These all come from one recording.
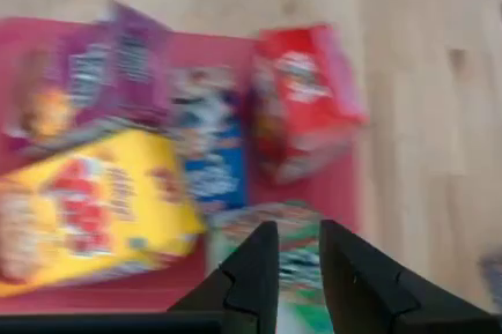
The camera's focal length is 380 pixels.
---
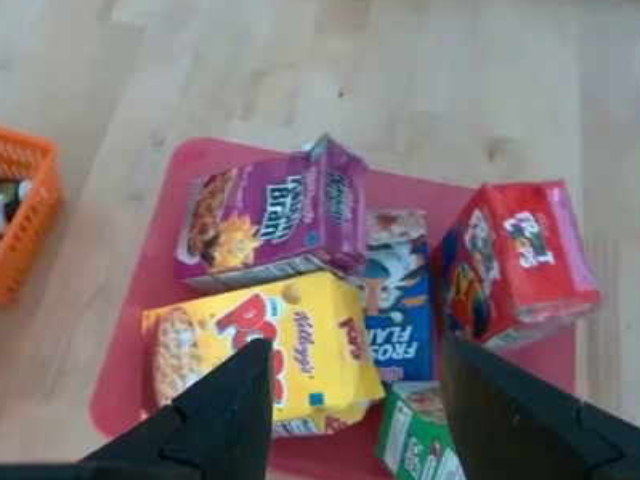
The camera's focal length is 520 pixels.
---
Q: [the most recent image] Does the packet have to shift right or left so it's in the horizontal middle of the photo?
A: Left.
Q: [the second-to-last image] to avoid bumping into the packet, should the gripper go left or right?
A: Right.
